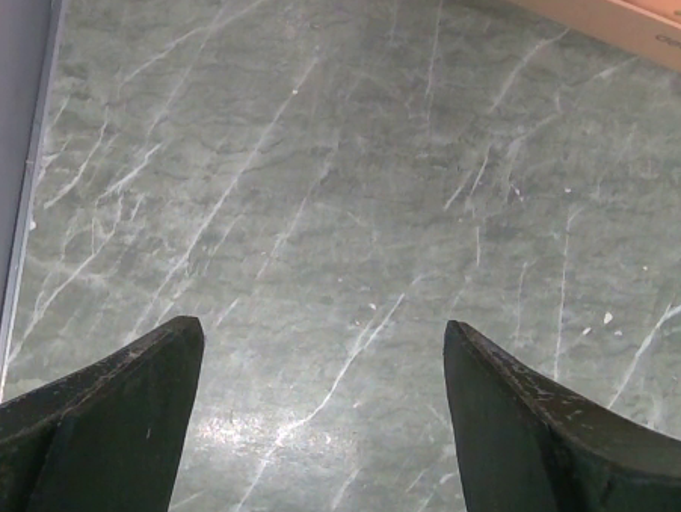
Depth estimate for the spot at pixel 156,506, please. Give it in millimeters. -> approx. 115 millimeters
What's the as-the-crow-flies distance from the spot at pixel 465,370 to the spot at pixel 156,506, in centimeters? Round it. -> approx. 7 centimeters
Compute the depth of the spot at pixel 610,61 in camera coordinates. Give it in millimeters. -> approx. 306 millimeters
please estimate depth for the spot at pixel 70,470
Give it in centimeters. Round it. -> approx. 8 centimeters
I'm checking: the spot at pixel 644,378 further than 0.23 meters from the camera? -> yep
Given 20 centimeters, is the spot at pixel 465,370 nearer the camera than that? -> yep
